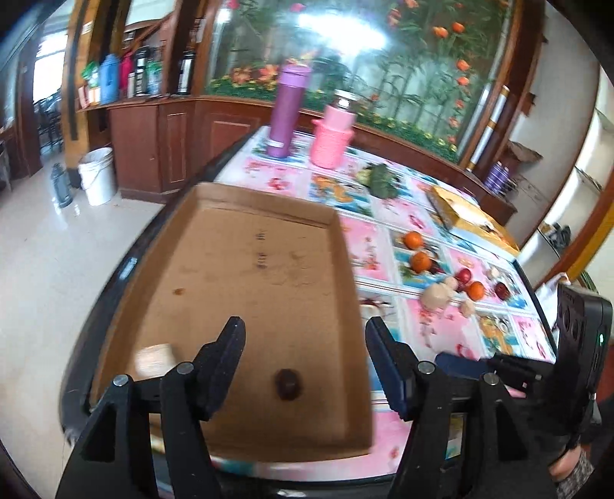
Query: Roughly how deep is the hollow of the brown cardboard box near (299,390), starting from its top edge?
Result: About 30 millimeters
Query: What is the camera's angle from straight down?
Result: About 49°
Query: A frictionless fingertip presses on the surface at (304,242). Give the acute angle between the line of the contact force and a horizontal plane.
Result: About 88°
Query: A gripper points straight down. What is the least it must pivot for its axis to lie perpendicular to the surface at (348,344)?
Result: About 78°
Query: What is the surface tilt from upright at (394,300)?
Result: About 90°
